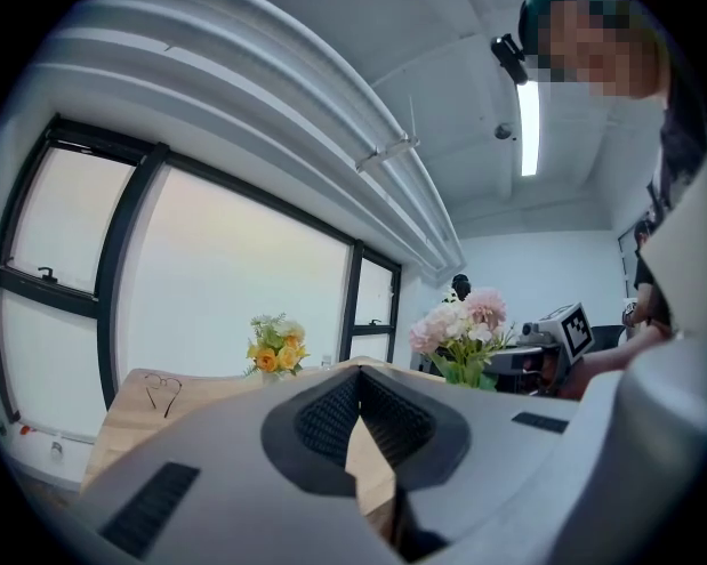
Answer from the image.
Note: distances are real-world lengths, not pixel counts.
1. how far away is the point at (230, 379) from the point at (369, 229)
Just about 138.7 cm.
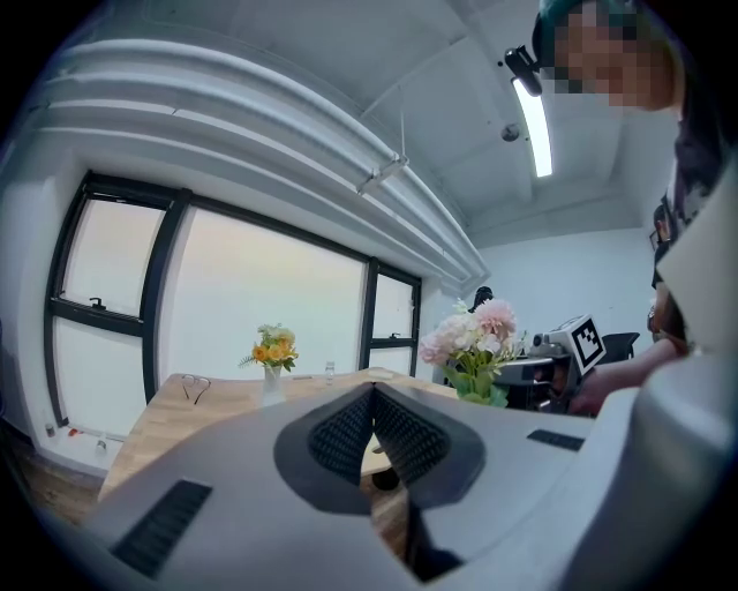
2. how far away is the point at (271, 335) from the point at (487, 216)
Just about 366.0 cm.
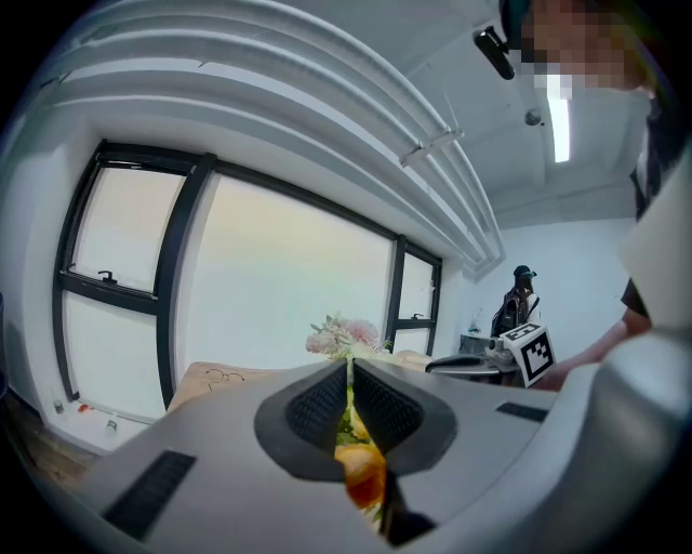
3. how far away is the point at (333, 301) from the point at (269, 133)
Just about 114.4 cm.
